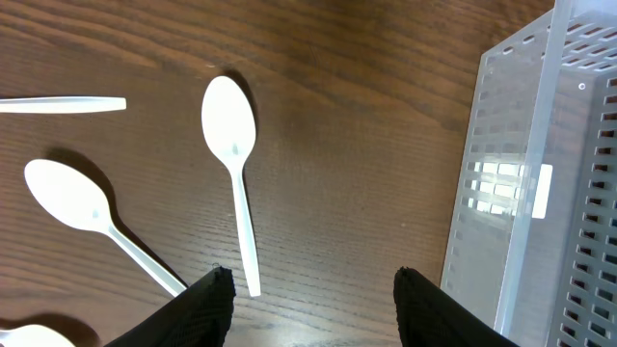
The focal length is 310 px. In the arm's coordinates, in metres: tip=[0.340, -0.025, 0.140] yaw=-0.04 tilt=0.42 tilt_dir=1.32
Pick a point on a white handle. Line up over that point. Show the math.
White handle: at (56, 104)
Where the gripper would land: (291, 207)
Error right in the picture: about -0.172 m
Error up in the picture: about 0.075 m
Picture right, in the arm's axes = (cos(yaw), sin(yaw)) = (cos(-0.04), sin(-0.04)) = (0.999, -0.040)
Picture up, in the arm's axes = (-sin(yaw), cos(yaw)) = (0.040, 0.999)
Move = error right * picture right + error up * picture up = -0.172 * (0.999, -0.040) + 0.075 * (0.040, 0.999) = (-0.169, 0.082) m
Goal = tip + move = (0.340, -0.025) + (-0.169, 0.082) = (0.171, 0.057) m
Distance to move = sqrt((-0.169)^2 + 0.082^2) = 0.188 m
Lined up to begin with (within 0.02 m)? 0.188 >= 0.02, so no
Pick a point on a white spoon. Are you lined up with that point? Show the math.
White spoon: at (228, 120)
Where the gripper would land: (291, 207)
Error right in the picture: about -0.049 m
Error up in the picture: about 0.065 m
Picture right, in the arm's axes = (cos(yaw), sin(yaw)) = (cos(-0.04), sin(-0.04)) = (0.999, -0.040)
Picture up, in the arm's axes = (-sin(yaw), cos(yaw)) = (0.040, 0.999)
Move = error right * picture right + error up * picture up = -0.049 * (0.999, -0.040) + 0.065 * (0.040, 0.999) = (-0.046, 0.067) m
Goal = tip + move = (0.340, -0.025) + (-0.046, 0.067) = (0.294, 0.042) m
Distance to move = sqrt((-0.046)^2 + 0.067^2) = 0.081 m
Lined up (within 0.02 m)? 0.081 >= 0.02, so no
